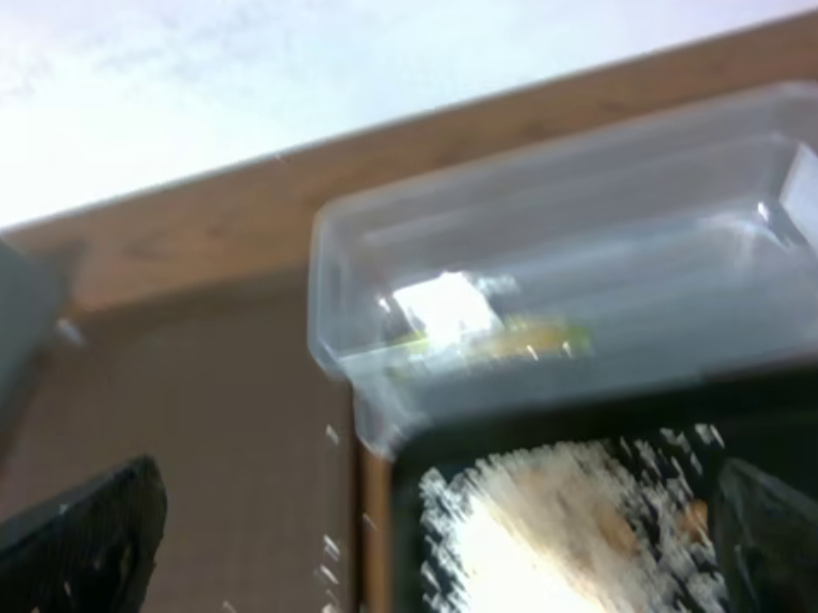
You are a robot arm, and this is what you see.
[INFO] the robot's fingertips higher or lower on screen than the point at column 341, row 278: lower
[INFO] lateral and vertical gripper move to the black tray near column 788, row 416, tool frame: 19.8 cm to the right, then 11.2 cm down
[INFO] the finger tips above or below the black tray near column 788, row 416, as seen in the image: below
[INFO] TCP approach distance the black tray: 18.2 cm
